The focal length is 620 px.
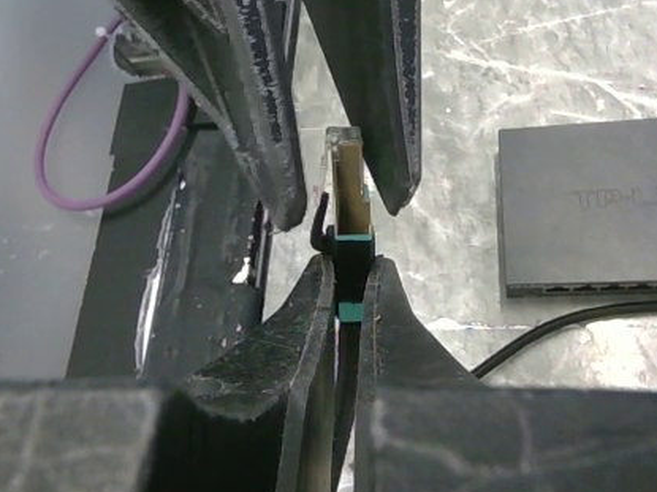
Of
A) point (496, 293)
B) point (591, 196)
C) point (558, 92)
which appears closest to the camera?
point (591, 196)

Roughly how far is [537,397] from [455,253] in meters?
0.352

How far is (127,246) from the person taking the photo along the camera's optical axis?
0.445 meters

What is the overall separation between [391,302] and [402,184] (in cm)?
2.9

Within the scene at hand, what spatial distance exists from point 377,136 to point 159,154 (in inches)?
13.68

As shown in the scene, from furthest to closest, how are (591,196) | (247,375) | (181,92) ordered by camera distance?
(181,92) → (591,196) → (247,375)

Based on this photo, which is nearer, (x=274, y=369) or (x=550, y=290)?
(x=274, y=369)

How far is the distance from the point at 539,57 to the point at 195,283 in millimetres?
278

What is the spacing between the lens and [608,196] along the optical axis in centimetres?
33.6

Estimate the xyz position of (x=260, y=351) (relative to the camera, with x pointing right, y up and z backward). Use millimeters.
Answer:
(-9, -15, -90)

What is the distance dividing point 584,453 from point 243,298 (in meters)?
0.383

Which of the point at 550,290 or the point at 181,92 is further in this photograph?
the point at 181,92

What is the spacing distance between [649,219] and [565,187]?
0.048 meters

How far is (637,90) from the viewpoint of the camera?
0.380 metres

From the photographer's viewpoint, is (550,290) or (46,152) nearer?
(550,290)

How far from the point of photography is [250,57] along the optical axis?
0.109 metres

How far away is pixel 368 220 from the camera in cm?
14.0

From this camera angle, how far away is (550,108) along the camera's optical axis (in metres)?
0.394

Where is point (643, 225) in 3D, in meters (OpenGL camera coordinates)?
(0.171, 0.011, -0.326)

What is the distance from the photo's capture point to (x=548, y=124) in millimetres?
390

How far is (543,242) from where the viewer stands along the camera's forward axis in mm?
339

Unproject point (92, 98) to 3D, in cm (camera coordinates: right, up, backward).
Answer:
(-19.0, 11.9, -50.8)

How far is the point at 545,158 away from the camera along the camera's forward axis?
355mm
